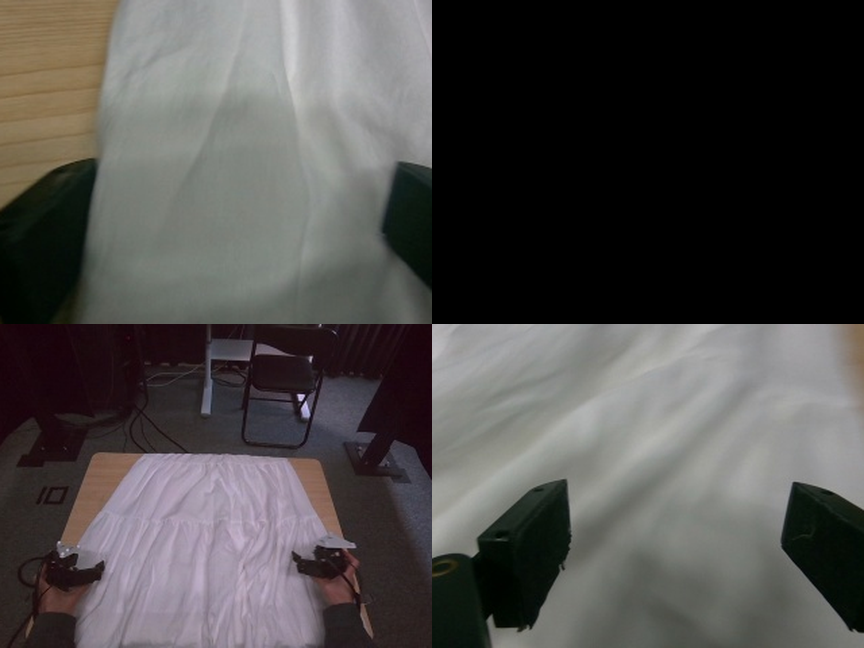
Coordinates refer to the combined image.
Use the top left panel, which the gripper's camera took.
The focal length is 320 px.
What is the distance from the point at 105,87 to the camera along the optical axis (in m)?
0.109

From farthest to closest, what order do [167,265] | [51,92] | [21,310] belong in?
[51,92] > [167,265] > [21,310]

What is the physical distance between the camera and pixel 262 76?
111 mm

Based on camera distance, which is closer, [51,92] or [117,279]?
[117,279]

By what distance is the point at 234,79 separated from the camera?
11.0 centimetres

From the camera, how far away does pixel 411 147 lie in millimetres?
102

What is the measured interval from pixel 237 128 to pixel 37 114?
73 mm

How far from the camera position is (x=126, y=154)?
0.314ft

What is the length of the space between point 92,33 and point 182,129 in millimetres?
67

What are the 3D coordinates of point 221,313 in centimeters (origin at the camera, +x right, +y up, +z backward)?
(0.1, -3.8, -8.1)

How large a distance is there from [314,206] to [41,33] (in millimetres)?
127

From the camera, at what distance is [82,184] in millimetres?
83

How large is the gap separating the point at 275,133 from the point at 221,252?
40 mm

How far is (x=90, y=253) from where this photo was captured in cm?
8.5

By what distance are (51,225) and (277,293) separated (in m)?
0.058

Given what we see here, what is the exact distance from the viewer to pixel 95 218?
88 mm

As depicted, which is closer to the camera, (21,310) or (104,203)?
(21,310)

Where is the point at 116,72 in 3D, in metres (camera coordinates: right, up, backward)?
(-0.034, 0.030, -0.109)

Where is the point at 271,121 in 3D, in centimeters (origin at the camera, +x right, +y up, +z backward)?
(1.8, 1.3, -10.3)

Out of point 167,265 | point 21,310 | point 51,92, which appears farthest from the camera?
point 51,92

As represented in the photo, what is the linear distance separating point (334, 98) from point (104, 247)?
0.281 feet

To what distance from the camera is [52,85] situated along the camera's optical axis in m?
0.121
